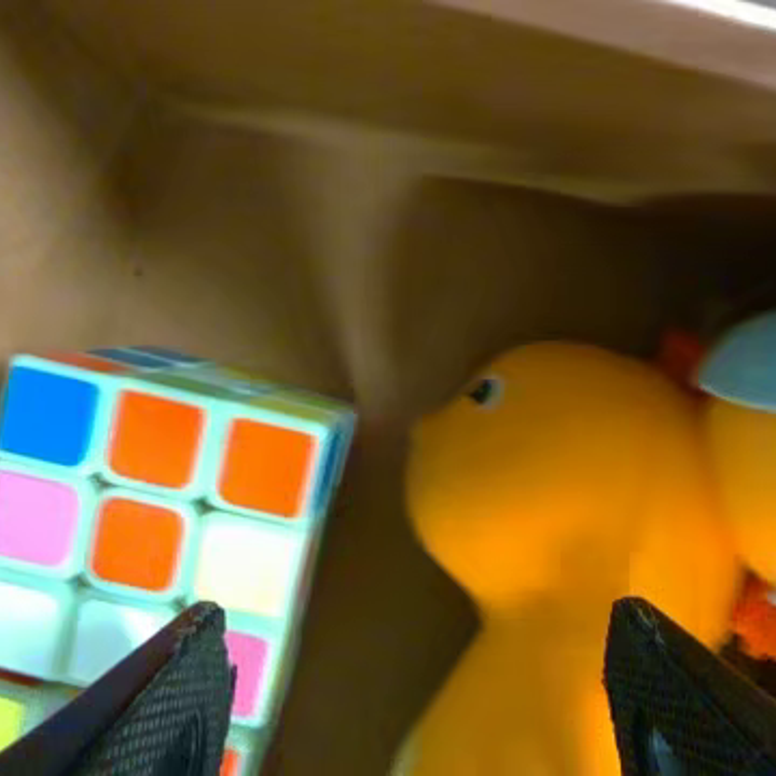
If you rotated the image a full 360 degrees, which side of the colour-tiled puzzle cube at pixel 167,473 would the block at pixel 37,507 be on, right or left? Answer in JSON. Answer: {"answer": "left"}
A curtain drawn across the picture starting from the right side would cover which first, the colour-tiled puzzle cube at pixel 167,473 or the block at pixel 37,507? Answer in JSON. Answer: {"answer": "the colour-tiled puzzle cube"}
